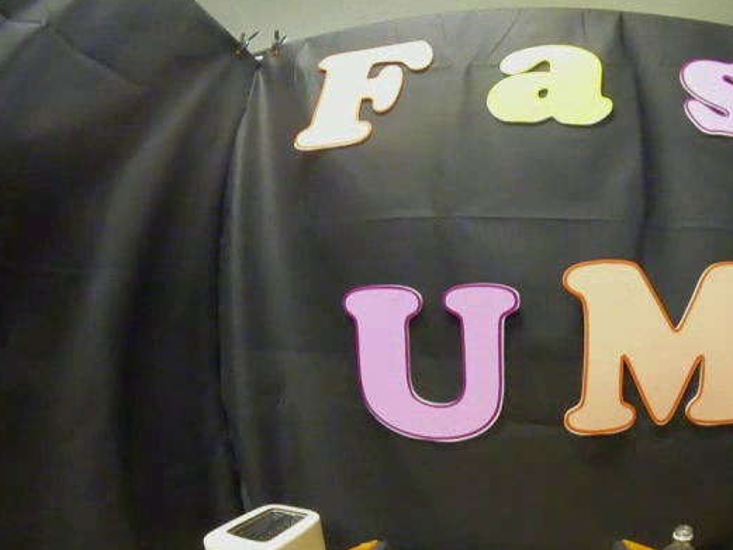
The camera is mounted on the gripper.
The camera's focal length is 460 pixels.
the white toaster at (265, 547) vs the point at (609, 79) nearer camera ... The white toaster at (265, 547)
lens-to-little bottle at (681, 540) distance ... 39.5 centimeters
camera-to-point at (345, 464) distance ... 76.0 centimeters
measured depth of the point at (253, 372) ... 85.5 centimeters
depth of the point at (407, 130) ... 81.3 centimeters
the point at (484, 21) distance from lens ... 81.6 centimeters
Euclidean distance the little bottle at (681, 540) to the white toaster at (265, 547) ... 60.1 centimeters
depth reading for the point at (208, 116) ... 94.9 centimeters
